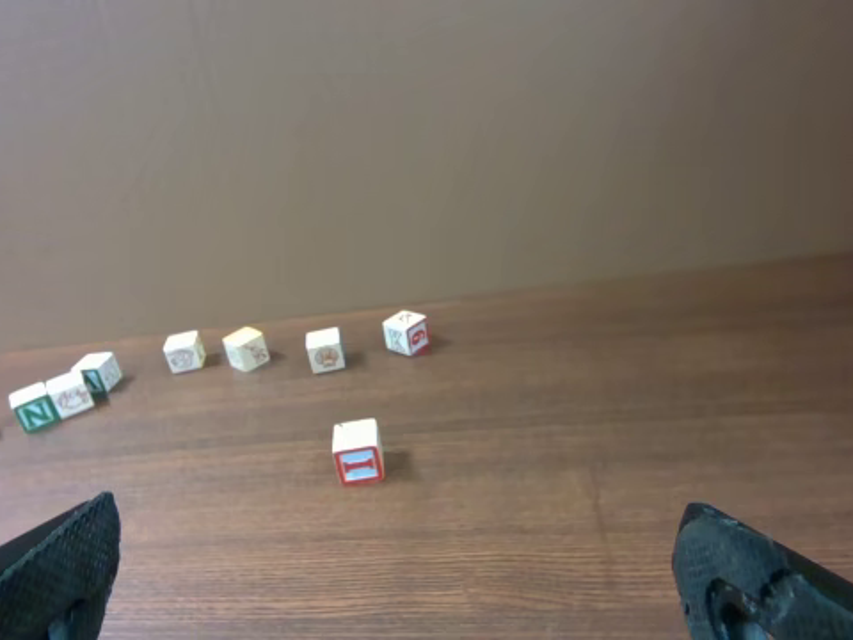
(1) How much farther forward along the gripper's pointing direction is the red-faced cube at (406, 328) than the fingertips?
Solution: 15.6 in from the fingertips.
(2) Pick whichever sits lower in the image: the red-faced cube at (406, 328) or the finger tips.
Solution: The finger tips are lower in the image.
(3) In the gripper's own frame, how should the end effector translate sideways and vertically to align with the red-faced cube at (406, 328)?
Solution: Go 0.2 in to the right and 5.9 in down.
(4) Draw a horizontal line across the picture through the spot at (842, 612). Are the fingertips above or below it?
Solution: In the picture, the fingertips are above the spot at (842, 612).
